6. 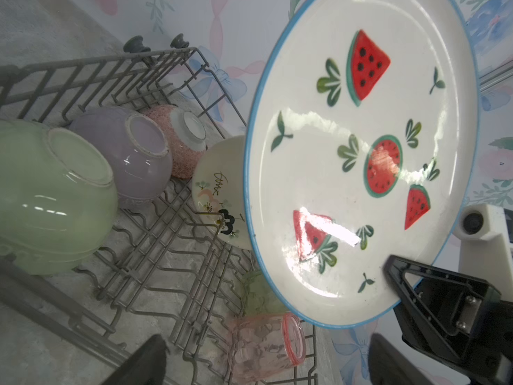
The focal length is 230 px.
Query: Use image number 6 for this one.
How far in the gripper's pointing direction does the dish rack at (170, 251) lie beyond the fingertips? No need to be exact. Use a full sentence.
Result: Measured along the approach axis, the fingertips are short of the dish rack at (170, 251) by 205 mm.
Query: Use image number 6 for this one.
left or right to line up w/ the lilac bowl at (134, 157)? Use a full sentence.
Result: The lilac bowl at (134, 157) is positioned to the gripper's left.
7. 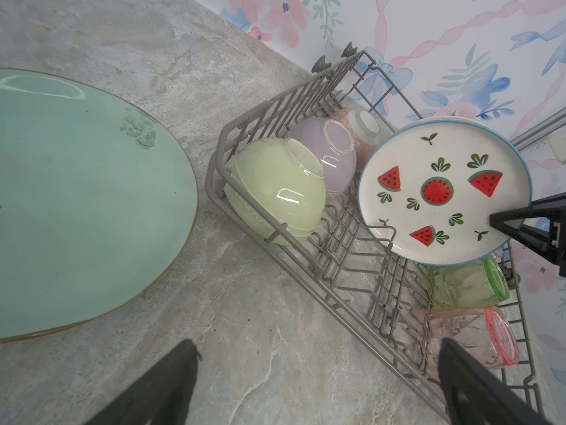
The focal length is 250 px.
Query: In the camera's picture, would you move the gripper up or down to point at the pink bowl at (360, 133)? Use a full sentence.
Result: Seen from the hand camera, aiming at the pink bowl at (360, 133) calls for a shift up.
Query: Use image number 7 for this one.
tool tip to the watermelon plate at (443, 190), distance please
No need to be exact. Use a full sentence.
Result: Distance from the claw tips to the watermelon plate at (443, 190) is estimated at 305 mm.
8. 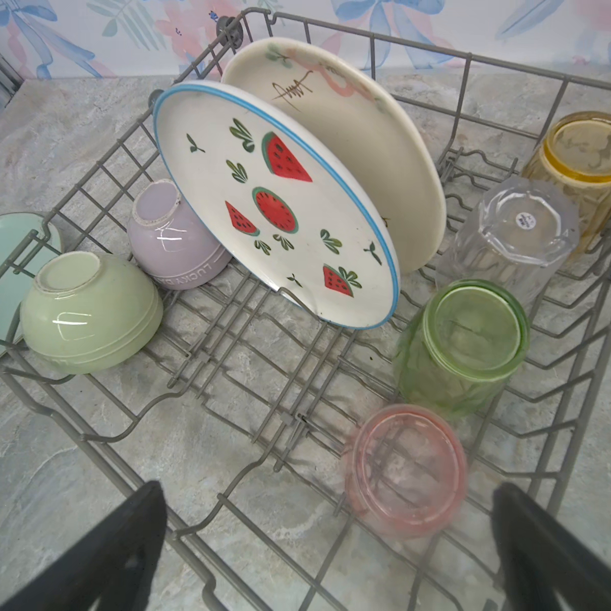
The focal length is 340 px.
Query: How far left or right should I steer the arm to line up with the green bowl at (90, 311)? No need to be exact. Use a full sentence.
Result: Laterally, the green bowl at (90, 311) lies away from the gripper tips by 196 mm left.
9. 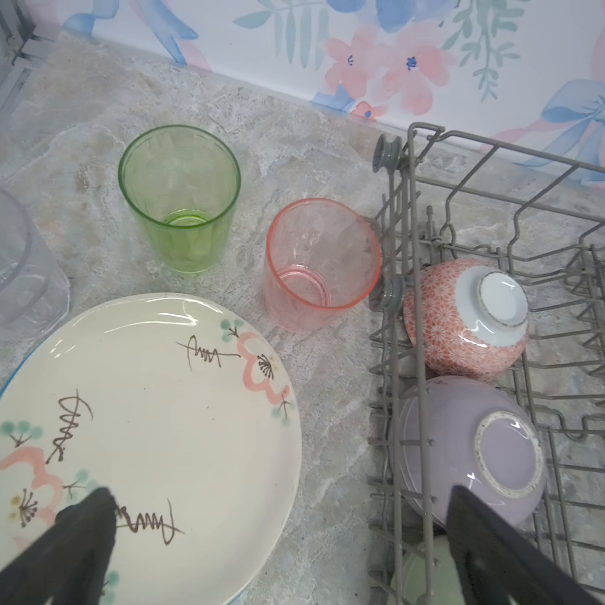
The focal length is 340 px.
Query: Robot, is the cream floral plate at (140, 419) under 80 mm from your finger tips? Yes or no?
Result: No.
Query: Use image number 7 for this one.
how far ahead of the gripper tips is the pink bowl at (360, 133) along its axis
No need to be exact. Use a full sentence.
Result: The approach depth from the fingertips to the pink bowl at (360, 133) is about 349 mm.
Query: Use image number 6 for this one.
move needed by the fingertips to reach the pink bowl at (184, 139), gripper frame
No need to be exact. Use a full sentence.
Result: In the end effector's own frame, reaching the pink bowl at (184, 139) takes a move of 119 mm left, 22 mm up and 299 mm forward.
